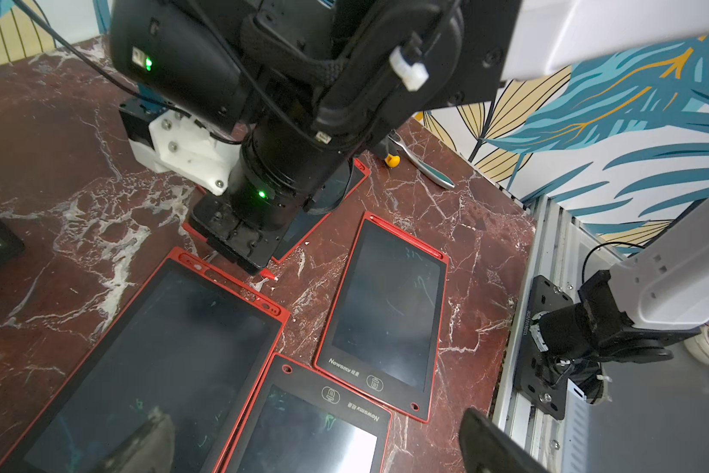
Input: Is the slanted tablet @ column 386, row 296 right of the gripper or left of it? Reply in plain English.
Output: Relative to the end effector, the slanted tablet @ column 386, row 296 falls on the right.
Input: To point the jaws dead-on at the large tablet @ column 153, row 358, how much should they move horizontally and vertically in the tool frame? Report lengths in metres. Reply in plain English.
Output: The alignment correction needed for the large tablet @ column 153, row 358 in the gripper's own frame is 0.149m to the left and 0.110m down.
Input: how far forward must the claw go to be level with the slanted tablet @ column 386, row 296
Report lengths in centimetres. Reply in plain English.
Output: The forward offset of the slanted tablet @ column 386, row 296 from the gripper's fingertips along the tool axis is 25.0cm.
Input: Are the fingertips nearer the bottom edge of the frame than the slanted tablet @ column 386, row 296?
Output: Yes.
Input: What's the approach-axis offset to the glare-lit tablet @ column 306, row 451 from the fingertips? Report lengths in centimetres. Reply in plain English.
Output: Counting only the direction the gripper points, the glare-lit tablet @ column 306, row 451 is ahead of the jaw tips by 10.4cm.
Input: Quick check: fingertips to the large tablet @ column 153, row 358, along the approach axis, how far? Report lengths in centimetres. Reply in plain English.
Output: The approach depth from the fingertips to the large tablet @ column 153, row 358 is about 13.6cm.
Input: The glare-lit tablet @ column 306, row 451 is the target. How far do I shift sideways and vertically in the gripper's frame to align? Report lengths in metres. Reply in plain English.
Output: In gripper coordinates, pointing the fingers straight at the glare-lit tablet @ column 306, row 451 calls for a shift of 0.008m to the left and 0.188m down.
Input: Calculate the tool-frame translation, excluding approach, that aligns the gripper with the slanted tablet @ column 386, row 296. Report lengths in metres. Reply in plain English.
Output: In the gripper frame, pointing the fingers straight at the slanted tablet @ column 386, row 296 calls for a shift of 0.092m to the right and 0.123m down.
